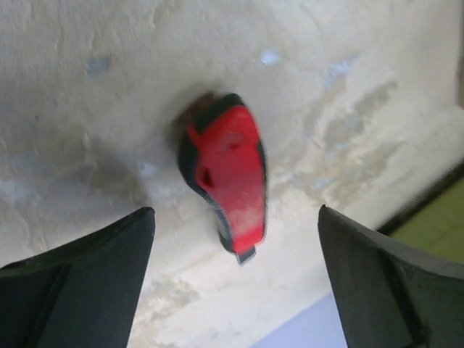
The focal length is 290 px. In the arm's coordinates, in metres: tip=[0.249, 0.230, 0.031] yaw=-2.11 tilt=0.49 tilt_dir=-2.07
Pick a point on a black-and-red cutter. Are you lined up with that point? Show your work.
Black-and-red cutter: at (221, 159)
Going straight down, the gripper lands at: (232, 209)
Offset right in the picture ≈ -0.004 m
Offset up in the picture ≈ 0.038 m
Picture right, in the arm's axes = (cos(yaw), sin(yaw)) = (cos(-2.11), sin(-2.11)) = (-0.513, -0.858)
Picture up, in the arm's axes = (-sin(yaw), cos(yaw)) = (0.858, -0.513)
Move = offset right × picture right + offset up × picture up = -0.004 × (-0.513, -0.858) + 0.038 × (0.858, -0.513) = (0.035, -0.016) m
Target = tip + move = (0.249, 0.230) + (0.035, -0.016) = (0.284, 0.214) m
Distance to move = √(0.035² + (-0.016)²) = 0.038 m
Lined up (within 0.02 m)? 0.038 ≥ 0.02, so no
